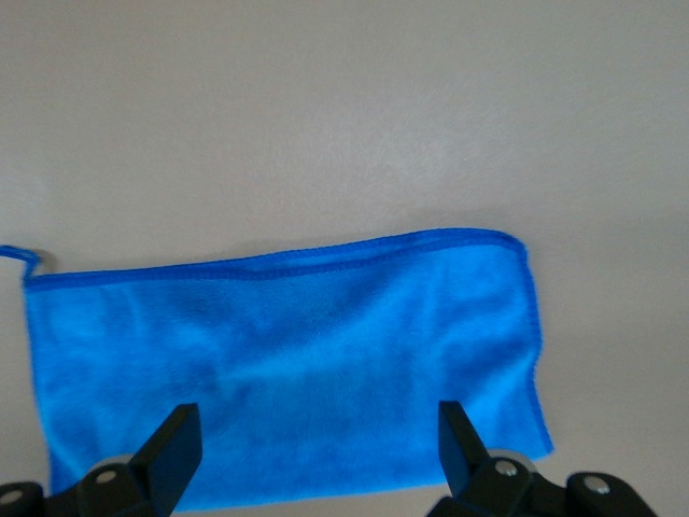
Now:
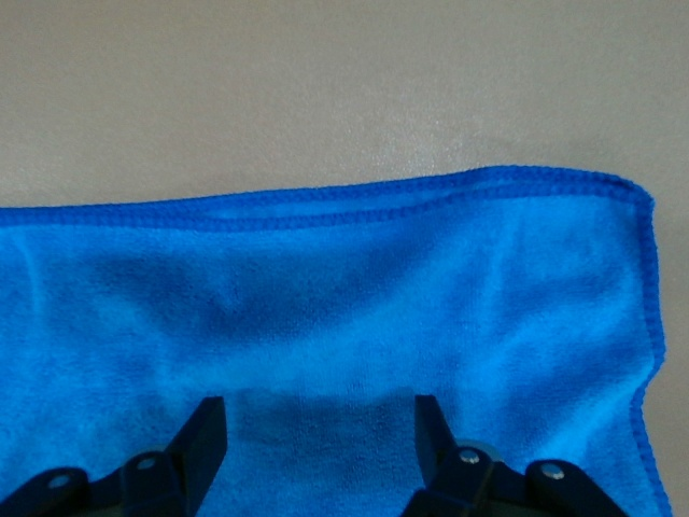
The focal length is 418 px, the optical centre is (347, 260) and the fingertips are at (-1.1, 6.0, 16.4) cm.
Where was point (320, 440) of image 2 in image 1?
[323, 411]
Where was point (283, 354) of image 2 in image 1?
[298, 356]
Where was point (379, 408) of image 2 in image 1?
[361, 388]
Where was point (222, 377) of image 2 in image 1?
[259, 372]
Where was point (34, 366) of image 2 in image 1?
[139, 371]
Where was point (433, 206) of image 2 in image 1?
[388, 257]
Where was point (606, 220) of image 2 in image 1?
[501, 260]
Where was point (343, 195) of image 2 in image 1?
[331, 252]
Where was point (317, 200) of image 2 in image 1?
[314, 256]
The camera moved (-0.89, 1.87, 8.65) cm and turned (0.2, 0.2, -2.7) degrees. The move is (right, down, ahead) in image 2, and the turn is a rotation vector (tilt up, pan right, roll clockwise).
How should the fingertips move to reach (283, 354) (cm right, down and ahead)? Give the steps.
In image 1: (298, 356)
Lens distortion: small
Corrected for the turn = (298, 356) rotated by (-0.2, -0.2, 2.7) degrees = (292, 355)
Disparity in x = 292 - 283 = 9 px, too small to triangulate
Depth by eye ~ 15.4 cm
Right of the camera = (x - centre x) * depth / focal length = (283 - 347) * 15.4 / 418 = -2.4 cm
Down from the camera = (y - centre y) * depth / focal length = (354 - 260) * 15.4 / 418 = 3.5 cm
Offset = (right, down, depth) - fingertips = (-2.4, 3.5, 15.4) - (-1.1, 6.0, 16.4) = (-1.3, -2.5, -1.0) cm
Is that point where the fingertips would close? no
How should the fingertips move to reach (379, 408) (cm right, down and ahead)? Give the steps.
In image 1: (361, 388)
Lens distortion: small
Corrected for the turn = (361, 388) rotated by (-0.2, -0.2, 2.7) degrees = (353, 390)
Disparity in x = 353 - 379 = -26 px
Pixels from centre = 353 - 347 = 6 px
Depth = (focal length * move right - pixels from centre * move ahead) / disparity = (418 * (-0.89) - 6 * 8.65) / (-26) = (-372.02 - 51.9) / (-26) = -423.92 / (-26) = 16.3 cm
Right of the camera = (x - centre x) * depth / focal length = (379 - 347) * 16.3 / 418 = 1.2 cm
Down from the camera = (y - centre y) * depth / focal length = (408 - 260) * 16.3 / 418 = 5.8 cm
Offset = (right, down, depth) - fingertips = (1.2, 5.8, 16.3) - (-1.1, 6.0, 16.4) = (2.3, -0.2, -0.1) cm
Is that point where the fingertips would close? maybe
